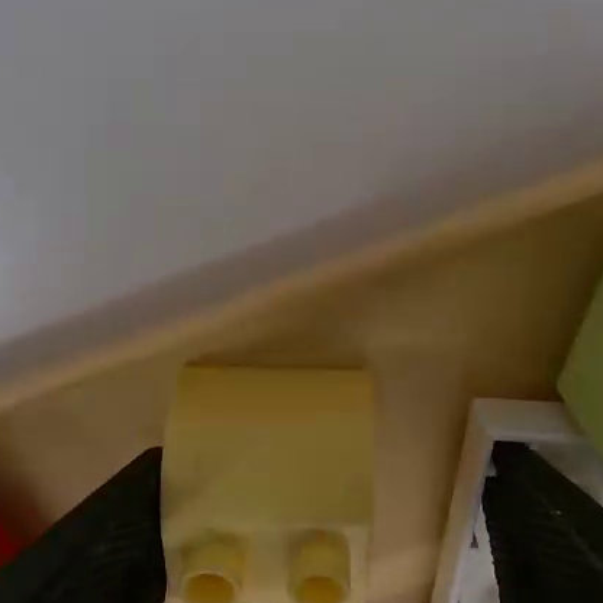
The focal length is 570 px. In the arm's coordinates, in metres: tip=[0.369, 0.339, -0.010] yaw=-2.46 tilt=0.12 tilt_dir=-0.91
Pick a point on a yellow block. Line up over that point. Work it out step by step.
Yellow block: pixel (270, 460)
Where the gripper would land: (331, 474)
Offset right in the picture ≈ -0.008 m
Offset up in the picture ≈ 0.016 m
Picture right, in the arm's axes = (cos(yaw), sin(yaw)) = (cos(-2.46), sin(-2.46)) = (-0.777, -0.630)
Picture up, in the arm's axes = (-sin(yaw), cos(yaw)) = (0.630, -0.777)
Move = offset right · picture right + offset up · picture up = -0.008 · (-0.777, -0.630) + 0.016 · (0.630, -0.777) = (0.016, -0.007) m
Target = tip + move = (0.369, 0.339) + (0.016, -0.007) = (0.385, 0.332) m
Distance to move = √(0.016² + (-0.007)²) = 0.017 m
Lined up to begin with (within 0.02 m)? 0.017 < 0.02, so yes
